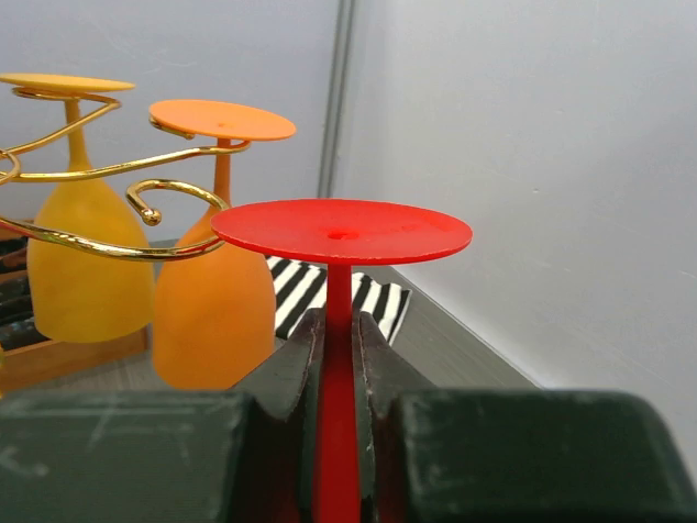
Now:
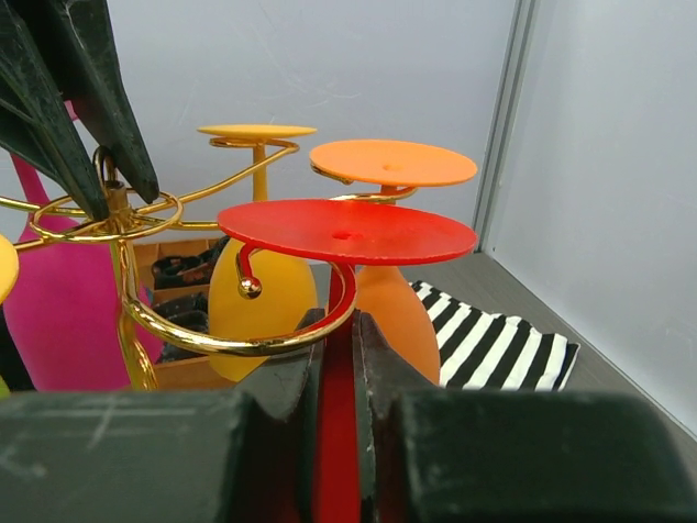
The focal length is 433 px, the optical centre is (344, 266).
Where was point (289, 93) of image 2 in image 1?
[116, 58]
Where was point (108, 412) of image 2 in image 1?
on the gripper
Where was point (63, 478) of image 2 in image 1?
on the gripper
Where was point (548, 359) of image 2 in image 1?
[386, 305]
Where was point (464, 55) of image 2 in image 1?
[297, 31]
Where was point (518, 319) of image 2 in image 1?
[361, 274]
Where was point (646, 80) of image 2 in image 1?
[446, 64]
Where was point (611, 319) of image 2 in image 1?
[434, 266]
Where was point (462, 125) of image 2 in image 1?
[300, 99]
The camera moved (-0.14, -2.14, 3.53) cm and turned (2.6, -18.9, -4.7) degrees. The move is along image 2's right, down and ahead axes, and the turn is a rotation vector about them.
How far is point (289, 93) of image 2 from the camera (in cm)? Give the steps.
Match in image 1: (116, 58)
Lens distortion: small
Without the rotation = (116, 58) rotated by (-2.6, 18.9, 4.7) degrees = (293, 90)
Disparity in x = 293 − 289 = 4 px, too small to triangulate
Depth by eye ≈ 72.5 cm
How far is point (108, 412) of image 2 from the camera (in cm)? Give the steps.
Match in image 1: it moves with the camera, so can't triangulate
Depth by eye ≈ 3.3 cm
